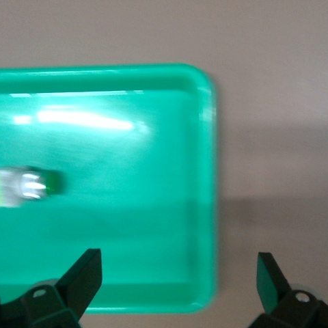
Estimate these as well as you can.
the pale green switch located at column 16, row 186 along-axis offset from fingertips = 93 mm
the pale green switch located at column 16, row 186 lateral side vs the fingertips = Left
